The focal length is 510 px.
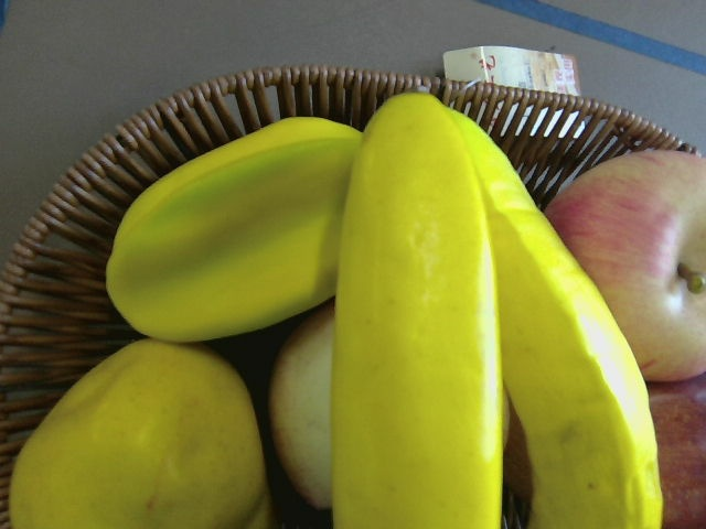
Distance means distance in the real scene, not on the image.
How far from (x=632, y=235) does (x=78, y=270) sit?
0.19 m

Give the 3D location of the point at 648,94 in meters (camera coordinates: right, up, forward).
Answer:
(0.149, 0.086, 0.259)

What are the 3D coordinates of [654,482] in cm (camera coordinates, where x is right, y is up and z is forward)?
(7.1, -5.2, 12.0)

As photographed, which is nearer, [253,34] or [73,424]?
[73,424]

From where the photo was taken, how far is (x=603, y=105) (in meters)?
0.20

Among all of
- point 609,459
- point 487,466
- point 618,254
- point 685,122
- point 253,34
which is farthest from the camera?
point 685,122

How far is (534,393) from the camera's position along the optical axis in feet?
0.41

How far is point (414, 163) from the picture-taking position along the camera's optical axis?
108mm

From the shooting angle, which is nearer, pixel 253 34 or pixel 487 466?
pixel 487 466

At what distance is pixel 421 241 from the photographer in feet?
0.33

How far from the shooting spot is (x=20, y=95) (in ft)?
0.69

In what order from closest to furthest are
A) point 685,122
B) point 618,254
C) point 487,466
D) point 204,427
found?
point 487,466 < point 204,427 < point 618,254 < point 685,122

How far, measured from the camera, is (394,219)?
103 millimetres

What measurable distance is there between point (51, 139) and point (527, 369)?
0.20 m

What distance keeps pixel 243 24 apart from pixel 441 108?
0.475 ft

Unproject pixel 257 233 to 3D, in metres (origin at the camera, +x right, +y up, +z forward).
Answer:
(-0.028, 0.009, 0.150)

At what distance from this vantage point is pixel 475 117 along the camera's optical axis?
20.0cm

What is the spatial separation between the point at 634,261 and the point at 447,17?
0.493 feet

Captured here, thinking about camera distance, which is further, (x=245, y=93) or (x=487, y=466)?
(x=245, y=93)

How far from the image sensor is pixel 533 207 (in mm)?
129

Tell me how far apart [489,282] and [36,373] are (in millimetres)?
155

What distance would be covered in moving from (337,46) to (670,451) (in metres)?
0.21

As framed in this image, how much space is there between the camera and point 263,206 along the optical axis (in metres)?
0.15
